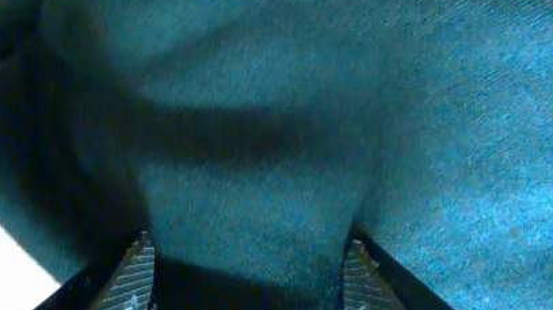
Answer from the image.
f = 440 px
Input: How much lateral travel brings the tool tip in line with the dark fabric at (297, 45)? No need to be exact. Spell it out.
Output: one centimetre to the right
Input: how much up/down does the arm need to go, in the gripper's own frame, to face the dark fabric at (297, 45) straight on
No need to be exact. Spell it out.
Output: four centimetres up
